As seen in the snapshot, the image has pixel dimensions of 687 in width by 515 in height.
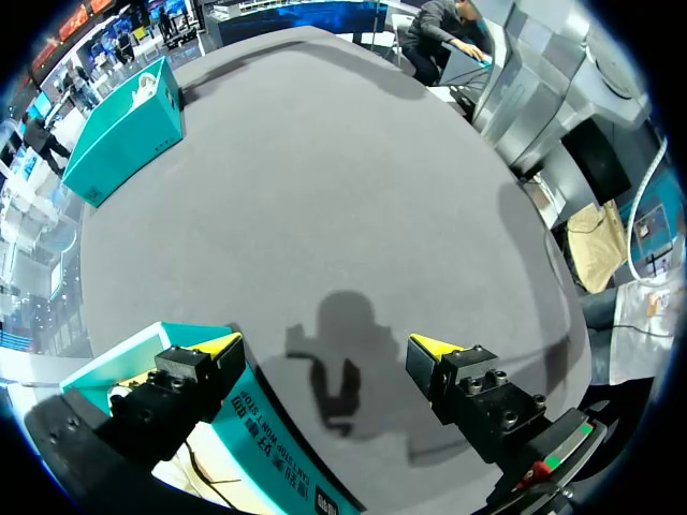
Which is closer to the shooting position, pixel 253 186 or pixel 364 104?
pixel 253 186

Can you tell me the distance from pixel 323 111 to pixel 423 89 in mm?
296

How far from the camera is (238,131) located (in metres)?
0.365

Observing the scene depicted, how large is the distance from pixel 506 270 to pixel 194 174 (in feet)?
1.863

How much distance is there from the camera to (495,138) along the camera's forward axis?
577 mm

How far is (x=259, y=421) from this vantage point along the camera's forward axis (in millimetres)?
177

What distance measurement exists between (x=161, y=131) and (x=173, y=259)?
279 mm

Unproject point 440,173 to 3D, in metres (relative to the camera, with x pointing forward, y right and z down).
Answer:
(0.353, 0.183, -0.148)

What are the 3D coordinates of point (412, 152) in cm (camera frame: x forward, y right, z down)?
(36.3, 13.6, -18.7)

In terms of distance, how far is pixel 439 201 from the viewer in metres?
0.334

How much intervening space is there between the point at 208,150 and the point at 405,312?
0.438 m

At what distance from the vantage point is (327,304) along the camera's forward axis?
0.921 feet

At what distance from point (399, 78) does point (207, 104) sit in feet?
1.636

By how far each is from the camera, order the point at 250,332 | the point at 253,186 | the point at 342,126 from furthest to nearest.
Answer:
the point at 342,126 > the point at 253,186 > the point at 250,332

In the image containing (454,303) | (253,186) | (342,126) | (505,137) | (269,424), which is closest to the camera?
(269,424)

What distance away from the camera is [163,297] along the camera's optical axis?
26.7 cm

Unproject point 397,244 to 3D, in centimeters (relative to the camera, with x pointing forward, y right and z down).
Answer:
(30.9, 8.5, -1.8)

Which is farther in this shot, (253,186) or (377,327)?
(253,186)

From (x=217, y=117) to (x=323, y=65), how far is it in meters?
0.320

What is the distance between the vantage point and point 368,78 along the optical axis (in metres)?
0.439

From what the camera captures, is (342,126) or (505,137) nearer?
(342,126)

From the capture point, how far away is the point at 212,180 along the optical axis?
1.078 ft

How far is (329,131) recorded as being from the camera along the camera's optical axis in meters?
0.368
